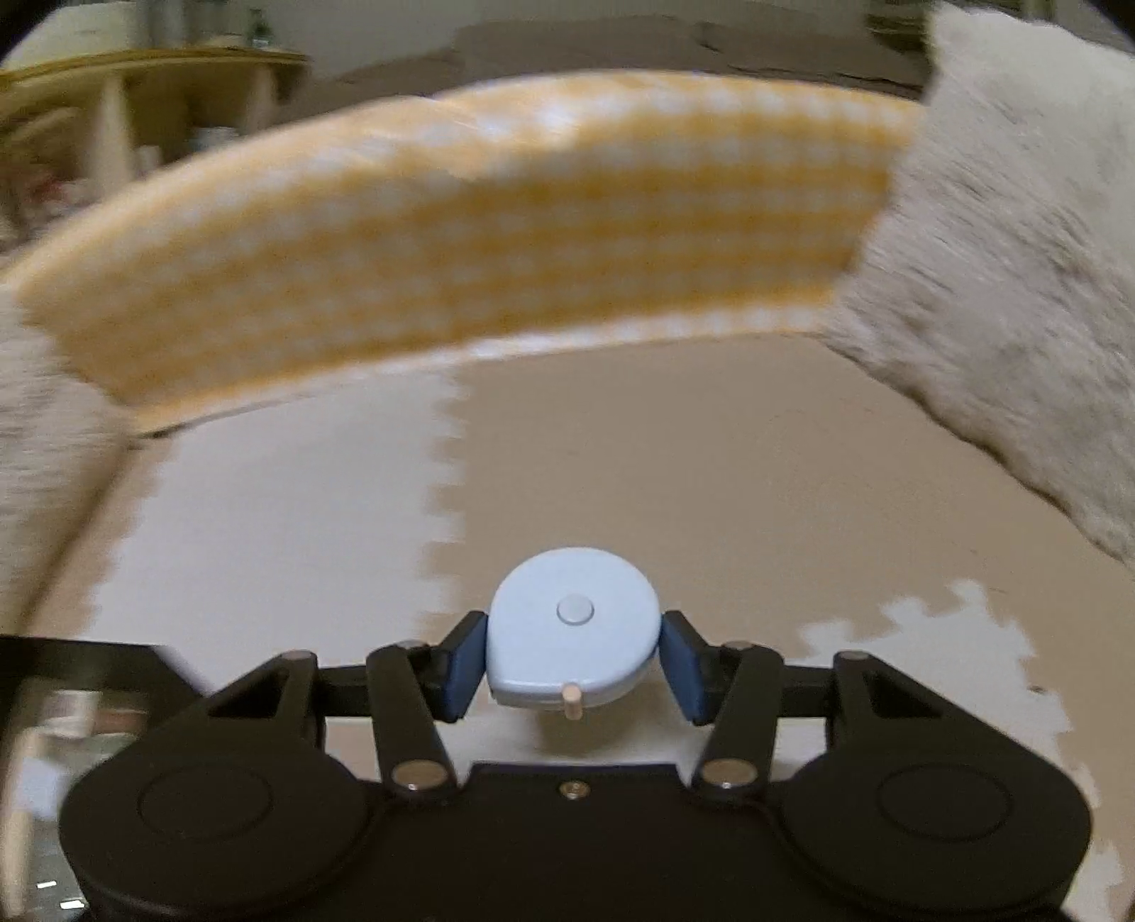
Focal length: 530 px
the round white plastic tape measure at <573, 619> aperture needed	43 mm
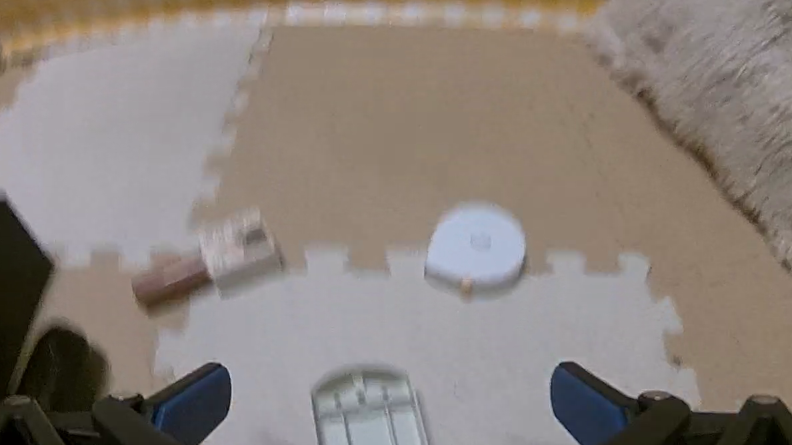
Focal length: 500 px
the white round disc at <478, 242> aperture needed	52 mm
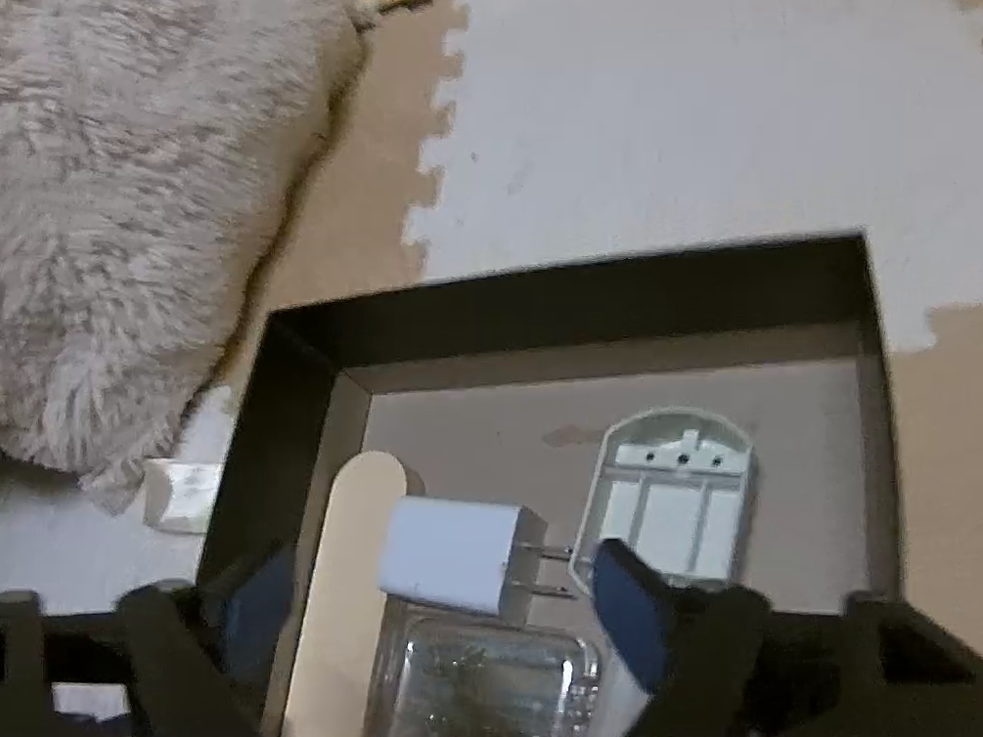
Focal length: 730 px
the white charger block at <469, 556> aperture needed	34 mm
